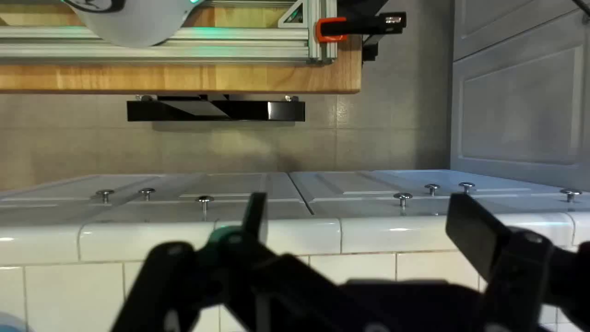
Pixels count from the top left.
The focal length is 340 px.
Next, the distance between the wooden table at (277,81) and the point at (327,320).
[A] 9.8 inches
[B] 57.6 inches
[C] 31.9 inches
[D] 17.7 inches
[D] 17.7 inches
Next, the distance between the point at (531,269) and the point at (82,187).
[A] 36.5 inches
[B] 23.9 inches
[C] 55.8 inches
[A] 36.5 inches
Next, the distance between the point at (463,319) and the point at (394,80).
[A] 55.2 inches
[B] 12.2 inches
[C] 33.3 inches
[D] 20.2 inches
[A] 55.2 inches
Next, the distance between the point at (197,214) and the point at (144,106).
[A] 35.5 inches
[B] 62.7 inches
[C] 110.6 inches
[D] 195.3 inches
[A] 35.5 inches
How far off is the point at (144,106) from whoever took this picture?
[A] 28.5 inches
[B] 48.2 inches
[B] 48.2 inches
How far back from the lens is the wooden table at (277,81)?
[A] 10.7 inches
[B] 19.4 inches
[B] 19.4 inches
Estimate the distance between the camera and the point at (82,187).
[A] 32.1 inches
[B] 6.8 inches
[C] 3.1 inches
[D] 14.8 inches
[A] 32.1 inches
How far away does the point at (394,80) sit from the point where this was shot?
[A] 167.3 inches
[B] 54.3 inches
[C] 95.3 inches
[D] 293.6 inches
[B] 54.3 inches
